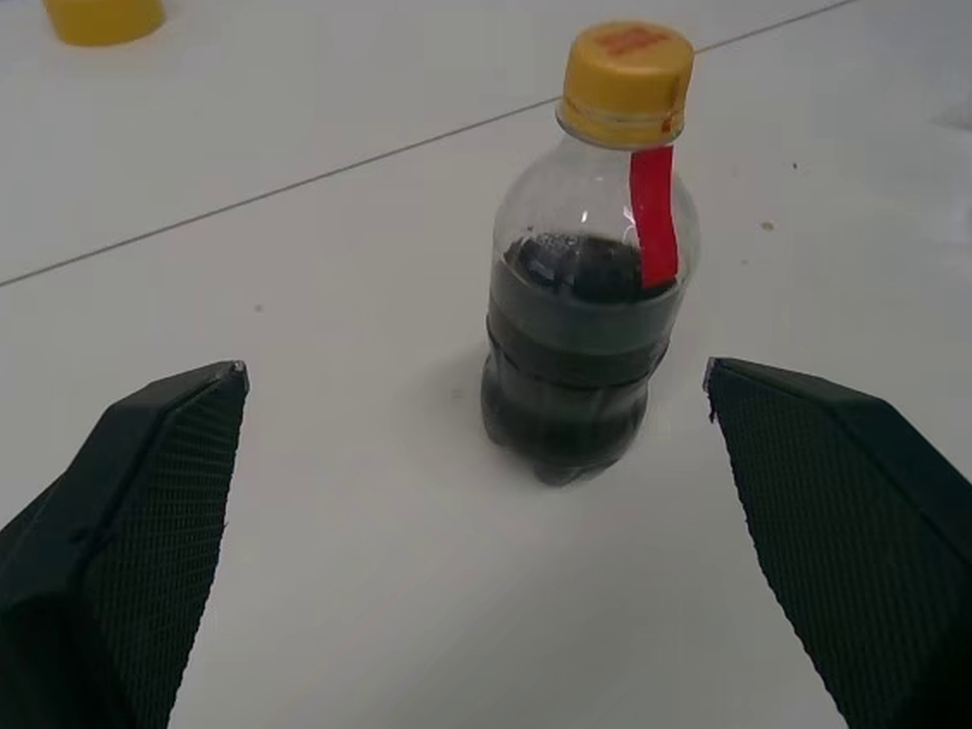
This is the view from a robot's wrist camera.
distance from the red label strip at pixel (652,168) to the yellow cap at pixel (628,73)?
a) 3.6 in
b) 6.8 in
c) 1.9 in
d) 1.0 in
d)
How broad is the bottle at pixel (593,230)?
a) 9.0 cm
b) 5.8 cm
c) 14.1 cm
b)
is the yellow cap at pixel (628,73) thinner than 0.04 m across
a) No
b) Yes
b)
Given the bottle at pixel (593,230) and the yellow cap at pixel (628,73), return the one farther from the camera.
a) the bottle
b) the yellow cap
a)
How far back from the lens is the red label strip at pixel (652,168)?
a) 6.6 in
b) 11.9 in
a)
